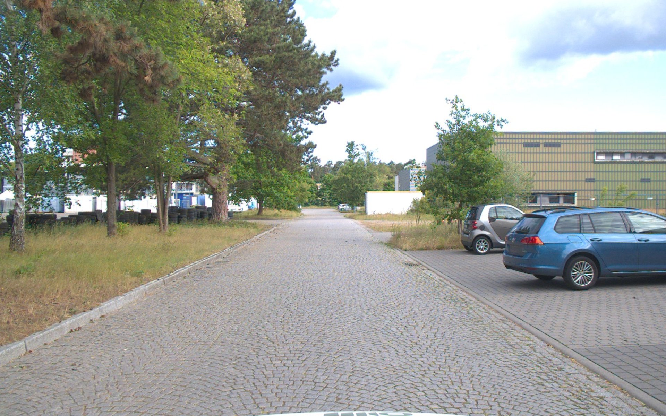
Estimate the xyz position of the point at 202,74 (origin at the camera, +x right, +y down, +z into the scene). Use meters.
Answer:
(-4.06, -3.72, 16.71)

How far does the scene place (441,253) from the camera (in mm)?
18832

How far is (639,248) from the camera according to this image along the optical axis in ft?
34.7

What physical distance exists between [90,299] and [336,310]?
377 centimetres

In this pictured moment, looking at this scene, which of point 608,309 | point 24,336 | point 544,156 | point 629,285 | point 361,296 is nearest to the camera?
point 24,336

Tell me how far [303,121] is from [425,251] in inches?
716

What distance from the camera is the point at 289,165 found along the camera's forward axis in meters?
39.5

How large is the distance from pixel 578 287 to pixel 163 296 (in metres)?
7.67

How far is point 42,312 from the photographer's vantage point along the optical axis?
7372 mm

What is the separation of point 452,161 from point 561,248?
1206cm

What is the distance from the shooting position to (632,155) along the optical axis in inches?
2928

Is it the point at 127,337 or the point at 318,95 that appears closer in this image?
the point at 127,337

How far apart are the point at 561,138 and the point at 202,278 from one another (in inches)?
2758

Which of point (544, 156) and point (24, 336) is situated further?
point (544, 156)

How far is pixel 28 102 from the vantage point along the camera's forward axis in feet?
48.2

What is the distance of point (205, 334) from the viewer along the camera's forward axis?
676cm

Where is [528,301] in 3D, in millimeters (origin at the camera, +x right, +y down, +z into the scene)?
(3240, 1573, 9536)

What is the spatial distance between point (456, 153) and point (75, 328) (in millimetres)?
16582

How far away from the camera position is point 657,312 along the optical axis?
824 cm

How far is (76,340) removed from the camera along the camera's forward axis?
684cm

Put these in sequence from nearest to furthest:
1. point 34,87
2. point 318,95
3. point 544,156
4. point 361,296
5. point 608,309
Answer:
point 608,309 → point 361,296 → point 34,87 → point 318,95 → point 544,156

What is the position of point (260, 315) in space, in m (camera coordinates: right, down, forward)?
(-1.10, 1.49, 7.86)

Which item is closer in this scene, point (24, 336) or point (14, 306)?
point (24, 336)
